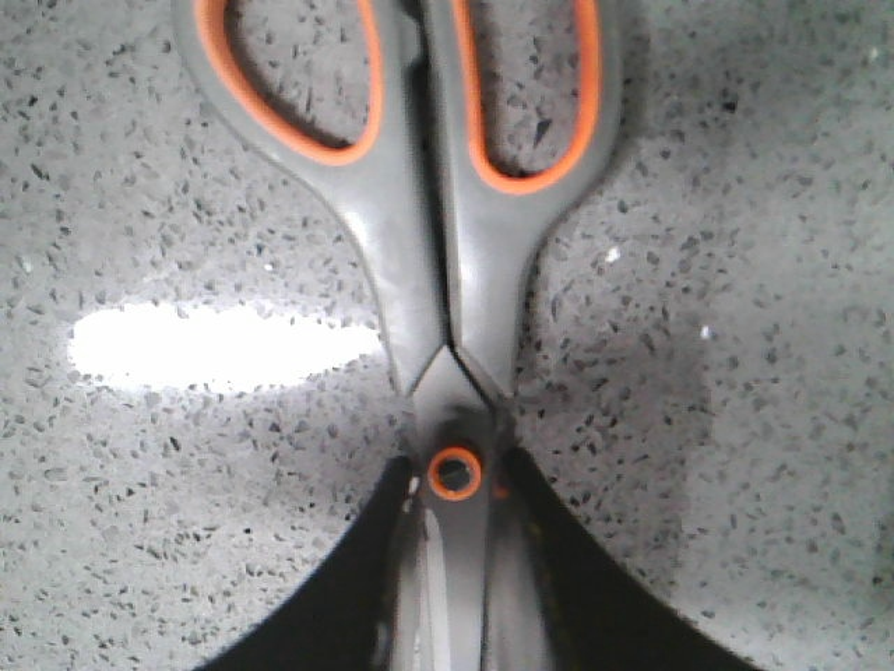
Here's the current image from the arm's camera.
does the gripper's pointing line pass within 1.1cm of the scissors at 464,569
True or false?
false
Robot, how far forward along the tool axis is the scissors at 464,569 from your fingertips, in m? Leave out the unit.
0.014
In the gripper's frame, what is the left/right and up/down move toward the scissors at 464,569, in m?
0.002 right, then 0.025 down
